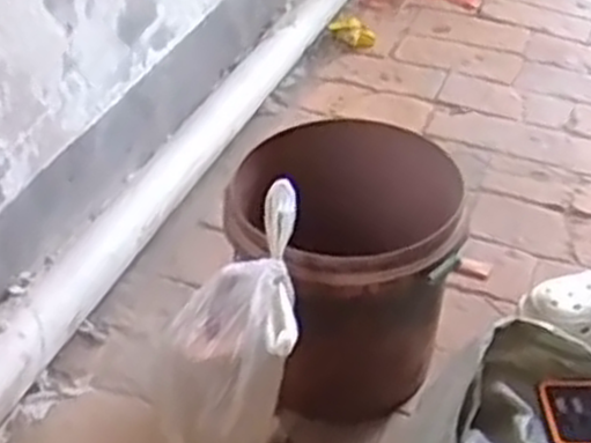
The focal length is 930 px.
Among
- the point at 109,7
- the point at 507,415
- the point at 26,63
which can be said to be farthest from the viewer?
the point at 109,7

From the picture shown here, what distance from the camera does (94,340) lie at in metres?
1.179

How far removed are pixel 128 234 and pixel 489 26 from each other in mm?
936

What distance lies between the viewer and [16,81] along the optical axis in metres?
1.044

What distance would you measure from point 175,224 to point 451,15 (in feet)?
2.674

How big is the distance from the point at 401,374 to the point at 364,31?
899mm

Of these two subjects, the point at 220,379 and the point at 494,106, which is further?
the point at 494,106

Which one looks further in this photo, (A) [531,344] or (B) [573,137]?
(B) [573,137]

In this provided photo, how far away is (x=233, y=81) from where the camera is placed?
1.542 m

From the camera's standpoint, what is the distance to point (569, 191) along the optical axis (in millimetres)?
1446

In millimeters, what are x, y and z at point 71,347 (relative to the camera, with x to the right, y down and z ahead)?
(-272, 151, 1167)

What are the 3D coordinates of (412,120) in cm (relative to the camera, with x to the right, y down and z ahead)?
(20.0, -17.2, 157.4)

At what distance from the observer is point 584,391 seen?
34.30 inches

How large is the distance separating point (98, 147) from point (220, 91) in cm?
32.6

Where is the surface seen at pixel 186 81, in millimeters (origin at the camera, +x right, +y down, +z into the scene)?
(-169, -218, 1447)

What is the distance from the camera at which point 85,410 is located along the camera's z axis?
107.4 cm

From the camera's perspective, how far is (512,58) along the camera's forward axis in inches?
69.32

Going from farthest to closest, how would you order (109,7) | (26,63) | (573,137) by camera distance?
(573,137)
(109,7)
(26,63)

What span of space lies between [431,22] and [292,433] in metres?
1.011

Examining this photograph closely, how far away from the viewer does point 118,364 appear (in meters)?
1.149

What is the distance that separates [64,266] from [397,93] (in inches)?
28.52

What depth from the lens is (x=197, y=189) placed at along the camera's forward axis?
1405 mm

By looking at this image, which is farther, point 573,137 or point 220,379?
point 573,137
